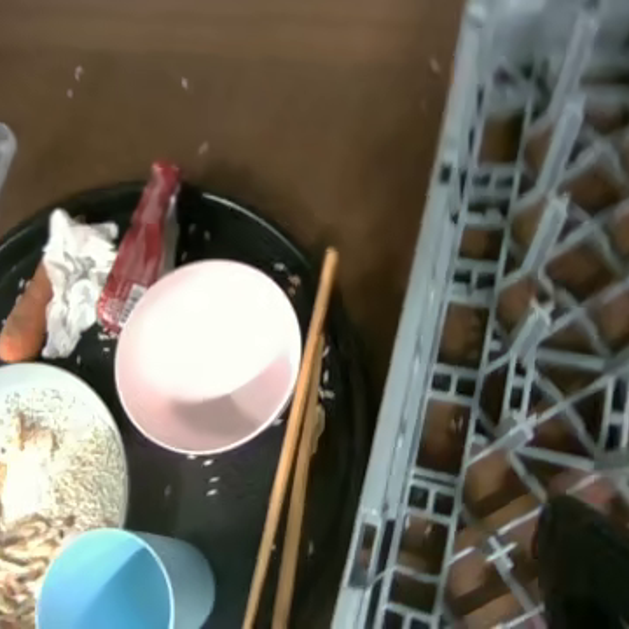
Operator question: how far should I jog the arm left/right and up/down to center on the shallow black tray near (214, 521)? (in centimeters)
left 3 centimeters and down 20 centimeters

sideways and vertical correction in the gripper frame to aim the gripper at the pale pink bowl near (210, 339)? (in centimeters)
left 3 centimeters and down 11 centimeters

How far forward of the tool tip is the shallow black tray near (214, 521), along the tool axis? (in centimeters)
20 centimeters

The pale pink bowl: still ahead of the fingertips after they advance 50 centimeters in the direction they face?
no

